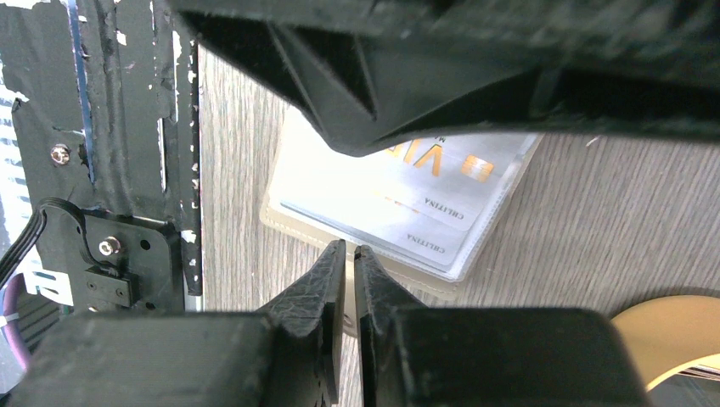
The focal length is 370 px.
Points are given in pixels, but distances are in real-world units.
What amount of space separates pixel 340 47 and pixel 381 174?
8.8 centimetres

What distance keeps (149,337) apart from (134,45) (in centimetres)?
18.5

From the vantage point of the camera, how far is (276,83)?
0.086 meters

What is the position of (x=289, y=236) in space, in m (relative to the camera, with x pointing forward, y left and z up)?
(0.189, 0.034, -0.015)

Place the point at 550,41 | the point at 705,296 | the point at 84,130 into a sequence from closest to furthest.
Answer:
1. the point at 550,41
2. the point at 705,296
3. the point at 84,130

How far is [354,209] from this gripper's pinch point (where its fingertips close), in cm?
2.5

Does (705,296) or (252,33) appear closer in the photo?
(252,33)

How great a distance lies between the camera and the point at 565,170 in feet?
0.500

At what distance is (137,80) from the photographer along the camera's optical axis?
6.96 inches

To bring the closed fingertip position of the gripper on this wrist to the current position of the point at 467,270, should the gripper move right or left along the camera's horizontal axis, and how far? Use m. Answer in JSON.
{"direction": "right", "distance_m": 0.055}

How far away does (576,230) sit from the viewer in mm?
159

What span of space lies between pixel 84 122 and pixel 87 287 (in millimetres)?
98

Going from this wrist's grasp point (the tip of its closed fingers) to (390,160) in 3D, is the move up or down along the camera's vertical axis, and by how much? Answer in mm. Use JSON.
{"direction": "up", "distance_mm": 38}

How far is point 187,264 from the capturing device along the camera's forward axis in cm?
20.7

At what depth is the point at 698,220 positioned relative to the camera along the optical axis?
0.149 m

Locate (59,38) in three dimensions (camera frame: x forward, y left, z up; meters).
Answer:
(0.174, 0.142, 0.081)

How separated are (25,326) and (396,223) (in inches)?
10.58

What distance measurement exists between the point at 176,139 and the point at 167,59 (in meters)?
0.038

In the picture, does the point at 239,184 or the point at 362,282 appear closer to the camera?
the point at 362,282

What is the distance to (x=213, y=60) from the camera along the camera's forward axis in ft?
0.546

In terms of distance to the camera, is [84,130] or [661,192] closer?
[661,192]

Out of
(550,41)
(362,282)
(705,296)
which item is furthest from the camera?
(705,296)

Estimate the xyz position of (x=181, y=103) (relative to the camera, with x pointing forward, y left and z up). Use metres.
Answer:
(0.176, 0.084, 0.050)

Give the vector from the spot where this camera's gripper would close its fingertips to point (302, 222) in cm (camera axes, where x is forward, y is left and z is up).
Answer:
(3.5, 2.3, 1.1)

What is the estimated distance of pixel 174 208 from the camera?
19.7cm

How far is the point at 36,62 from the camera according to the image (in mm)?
180

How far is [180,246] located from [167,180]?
38mm
